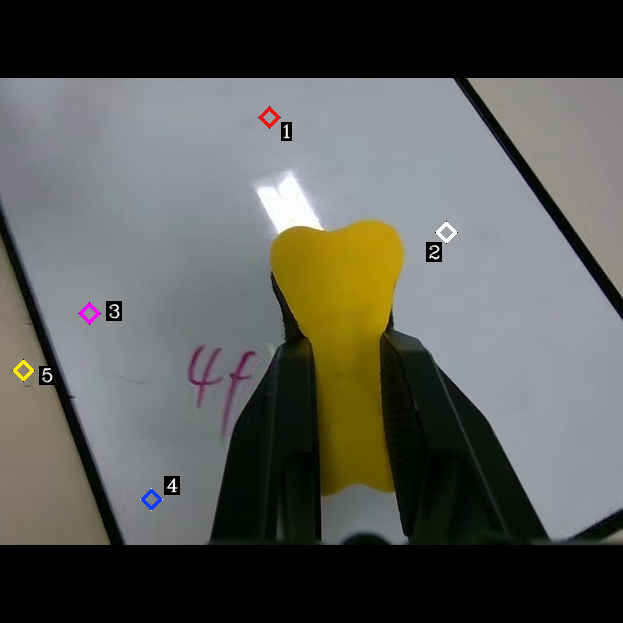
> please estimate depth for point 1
Its depth is about 17.9 centimeters.
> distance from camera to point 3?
About 15.8 centimeters from the camera.
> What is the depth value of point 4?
Maybe 14.6 centimeters.
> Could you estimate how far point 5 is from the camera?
15.3 centimeters from the camera.
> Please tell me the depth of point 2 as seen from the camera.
Around 17.2 centimeters.
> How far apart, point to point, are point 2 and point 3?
Close to 15.8 centimeters.
